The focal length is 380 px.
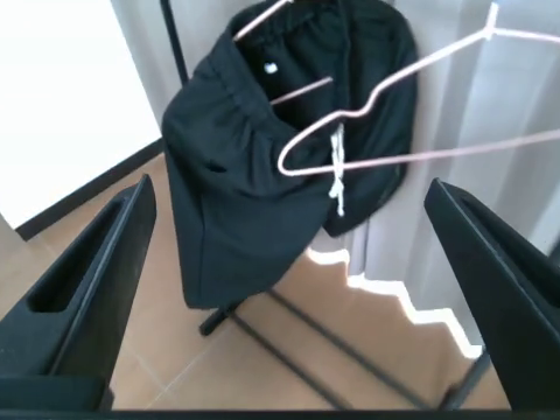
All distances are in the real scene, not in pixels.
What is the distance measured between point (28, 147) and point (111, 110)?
1.385 ft

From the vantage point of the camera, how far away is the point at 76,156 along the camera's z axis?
1838 mm

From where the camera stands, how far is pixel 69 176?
185.6 cm

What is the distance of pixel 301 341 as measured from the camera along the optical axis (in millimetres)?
1342

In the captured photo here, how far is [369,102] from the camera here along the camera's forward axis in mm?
573

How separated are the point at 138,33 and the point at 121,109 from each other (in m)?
0.412

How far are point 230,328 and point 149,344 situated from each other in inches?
11.94

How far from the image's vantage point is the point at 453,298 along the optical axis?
1.269m

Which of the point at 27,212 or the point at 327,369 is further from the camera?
the point at 27,212

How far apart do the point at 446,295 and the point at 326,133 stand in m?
0.914

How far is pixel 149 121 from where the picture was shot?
206.5cm

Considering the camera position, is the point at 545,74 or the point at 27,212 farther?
the point at 27,212

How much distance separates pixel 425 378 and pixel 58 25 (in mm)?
1936

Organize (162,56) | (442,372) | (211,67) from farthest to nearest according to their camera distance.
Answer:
(162,56) > (442,372) > (211,67)

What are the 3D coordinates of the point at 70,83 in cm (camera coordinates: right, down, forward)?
(-95.2, -57.6, 167.1)

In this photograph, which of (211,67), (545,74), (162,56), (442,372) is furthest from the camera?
(162,56)

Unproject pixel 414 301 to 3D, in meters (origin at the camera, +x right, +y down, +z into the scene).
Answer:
(0.479, 0.326, 1.374)

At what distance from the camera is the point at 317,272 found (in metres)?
1.531

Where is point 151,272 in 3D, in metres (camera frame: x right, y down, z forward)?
(-0.553, 0.266, 1.601)

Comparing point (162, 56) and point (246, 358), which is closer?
point (246, 358)

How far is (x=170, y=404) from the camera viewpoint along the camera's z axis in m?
1.218

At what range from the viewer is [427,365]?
4.084 ft

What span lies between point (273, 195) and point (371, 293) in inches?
35.61
